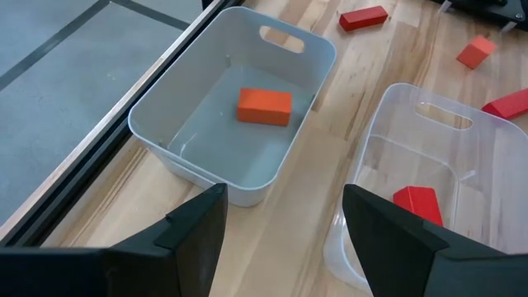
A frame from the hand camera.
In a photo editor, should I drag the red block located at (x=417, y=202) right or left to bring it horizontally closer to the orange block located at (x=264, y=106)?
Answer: left
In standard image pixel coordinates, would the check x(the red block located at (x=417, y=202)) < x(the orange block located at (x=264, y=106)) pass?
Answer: no
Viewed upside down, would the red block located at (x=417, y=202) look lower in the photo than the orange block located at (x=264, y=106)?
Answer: no
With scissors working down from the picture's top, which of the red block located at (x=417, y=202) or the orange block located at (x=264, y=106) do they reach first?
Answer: the orange block
